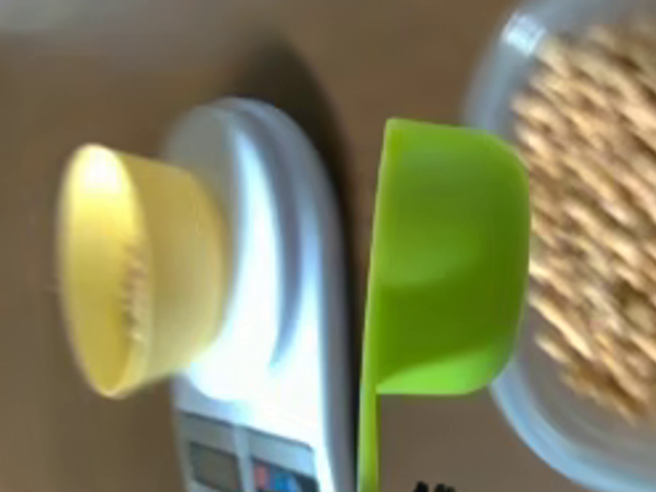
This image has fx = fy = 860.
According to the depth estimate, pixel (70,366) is 71 cm from the camera.
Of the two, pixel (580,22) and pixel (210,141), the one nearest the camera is pixel (580,22).
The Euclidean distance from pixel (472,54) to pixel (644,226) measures 15 cm.
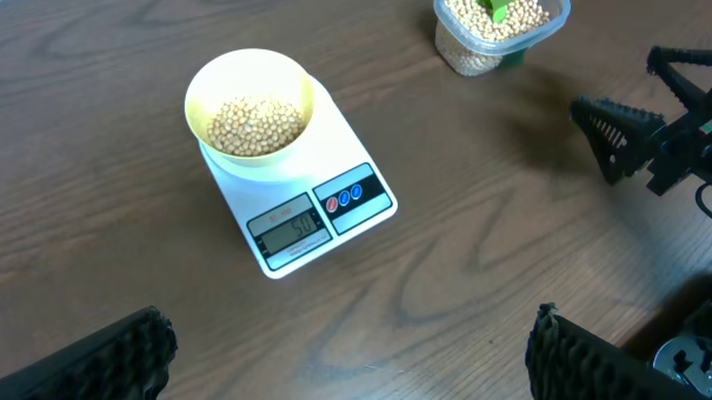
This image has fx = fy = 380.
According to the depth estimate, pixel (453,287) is 38 cm from the camera.
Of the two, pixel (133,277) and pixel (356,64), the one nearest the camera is pixel (133,277).
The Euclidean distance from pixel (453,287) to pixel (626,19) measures 50 cm.
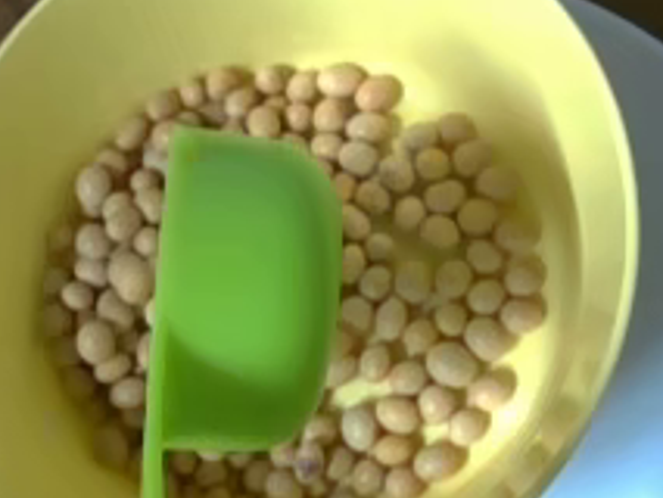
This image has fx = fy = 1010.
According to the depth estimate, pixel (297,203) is 13 cm from the camera.
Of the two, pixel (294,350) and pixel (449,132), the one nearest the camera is pixel (294,350).
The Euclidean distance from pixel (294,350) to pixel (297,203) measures 2 cm.
